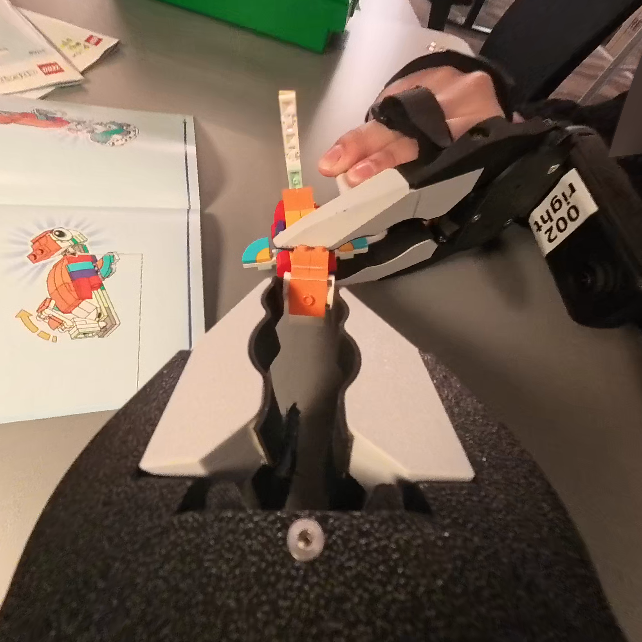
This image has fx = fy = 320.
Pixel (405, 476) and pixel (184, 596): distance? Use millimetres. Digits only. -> 42
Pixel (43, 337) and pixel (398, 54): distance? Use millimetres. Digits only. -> 527
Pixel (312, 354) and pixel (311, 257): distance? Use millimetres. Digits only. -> 58
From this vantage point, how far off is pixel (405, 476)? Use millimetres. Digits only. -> 64
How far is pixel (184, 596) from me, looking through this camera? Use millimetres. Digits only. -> 43
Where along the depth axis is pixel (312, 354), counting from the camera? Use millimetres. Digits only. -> 176
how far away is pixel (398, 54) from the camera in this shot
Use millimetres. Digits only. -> 435
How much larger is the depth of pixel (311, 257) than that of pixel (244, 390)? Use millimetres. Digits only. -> 62
